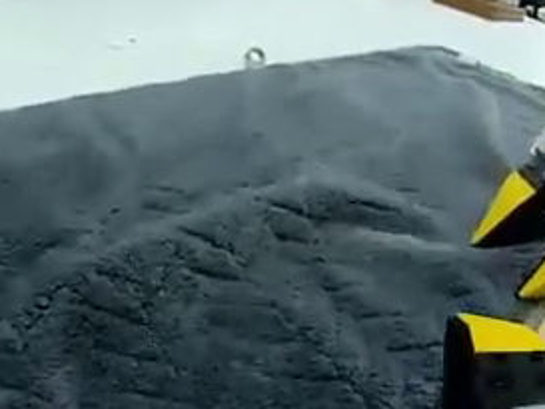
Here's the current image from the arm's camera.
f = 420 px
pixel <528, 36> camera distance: 99.3 cm
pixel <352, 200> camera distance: 23.5 cm
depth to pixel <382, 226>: 22.0 cm
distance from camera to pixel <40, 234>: 17.3 cm
